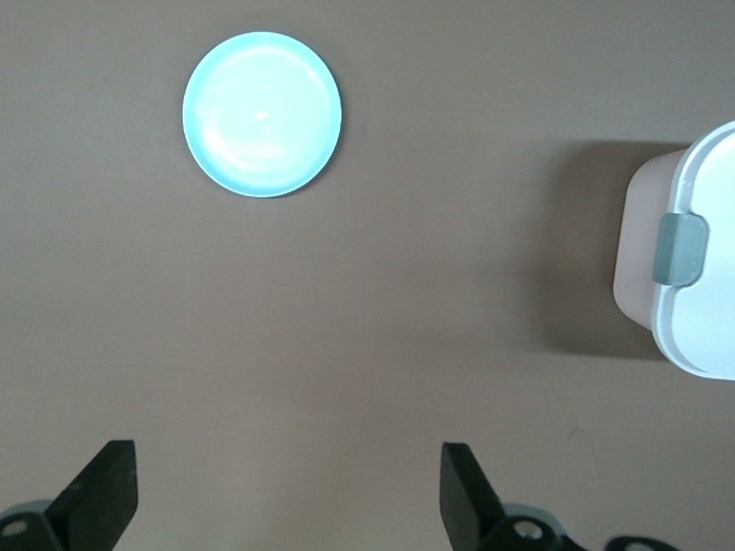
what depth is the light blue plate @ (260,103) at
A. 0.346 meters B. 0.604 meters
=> B
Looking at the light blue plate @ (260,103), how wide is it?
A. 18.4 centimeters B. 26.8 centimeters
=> A
